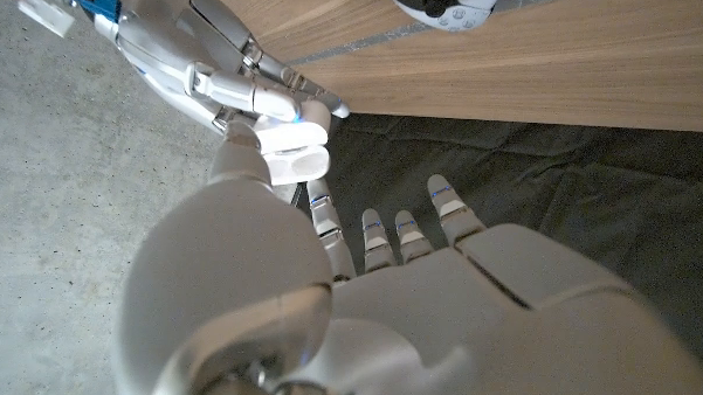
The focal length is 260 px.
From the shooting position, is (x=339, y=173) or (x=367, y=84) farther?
(x=339, y=173)

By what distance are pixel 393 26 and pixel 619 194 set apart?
0.389 m

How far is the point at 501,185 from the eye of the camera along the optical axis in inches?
19.22

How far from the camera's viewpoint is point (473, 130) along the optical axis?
54.2 cm

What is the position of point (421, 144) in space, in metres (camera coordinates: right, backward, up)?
(0.166, -0.624, 0.115)

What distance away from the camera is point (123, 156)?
659 mm

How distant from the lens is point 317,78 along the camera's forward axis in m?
0.655

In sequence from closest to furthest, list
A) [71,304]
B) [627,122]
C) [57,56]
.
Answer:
[627,122] < [57,56] < [71,304]

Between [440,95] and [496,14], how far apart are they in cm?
21.4

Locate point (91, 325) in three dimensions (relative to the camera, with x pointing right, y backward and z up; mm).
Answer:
(-697, -680, -316)

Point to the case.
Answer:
(294, 150)

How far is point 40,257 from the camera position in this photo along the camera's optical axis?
59.8 centimetres

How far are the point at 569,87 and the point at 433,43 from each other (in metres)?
0.181

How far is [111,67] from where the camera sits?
0.619 metres

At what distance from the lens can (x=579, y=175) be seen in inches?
16.21

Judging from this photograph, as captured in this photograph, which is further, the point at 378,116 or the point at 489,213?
the point at 378,116

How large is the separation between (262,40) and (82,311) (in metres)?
0.781

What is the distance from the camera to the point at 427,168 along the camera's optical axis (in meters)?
0.601
